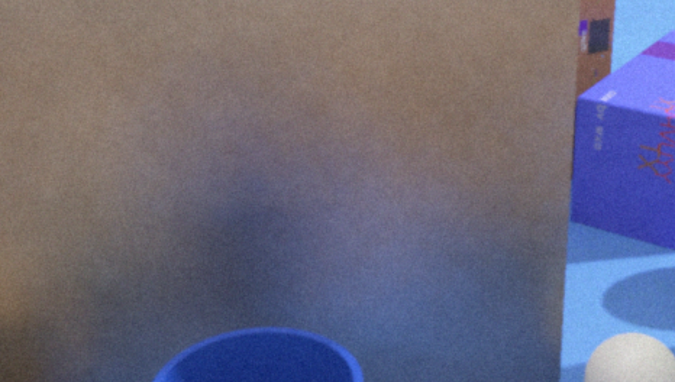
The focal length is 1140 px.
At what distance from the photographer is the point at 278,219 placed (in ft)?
1.458

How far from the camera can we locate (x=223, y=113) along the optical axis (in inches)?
16.64

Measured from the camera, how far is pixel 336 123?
429mm

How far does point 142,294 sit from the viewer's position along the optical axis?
45.4 cm

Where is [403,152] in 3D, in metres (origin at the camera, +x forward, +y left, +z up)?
(0.436, -0.025, 0.015)

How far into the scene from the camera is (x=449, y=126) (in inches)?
17.06

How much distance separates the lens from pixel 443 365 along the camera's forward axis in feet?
1.585

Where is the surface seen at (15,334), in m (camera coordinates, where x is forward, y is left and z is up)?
(0.456, 0.127, -0.057)

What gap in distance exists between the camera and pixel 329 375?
1.288ft

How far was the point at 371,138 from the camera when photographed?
1.419ft

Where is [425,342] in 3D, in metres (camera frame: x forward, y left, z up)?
(0.477, -0.037, -0.064)

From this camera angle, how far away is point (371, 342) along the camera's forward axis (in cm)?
47.4
